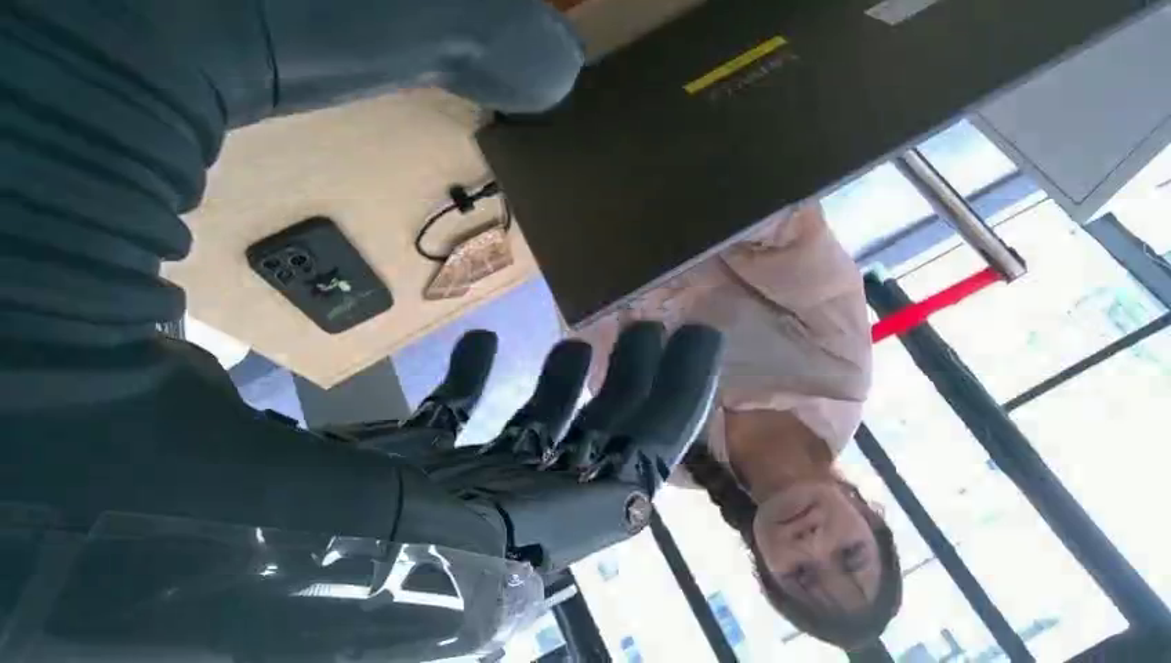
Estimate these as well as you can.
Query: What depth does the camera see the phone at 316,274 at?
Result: Maybe 525 mm.
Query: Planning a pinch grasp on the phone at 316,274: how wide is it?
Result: It's about 78 mm across.
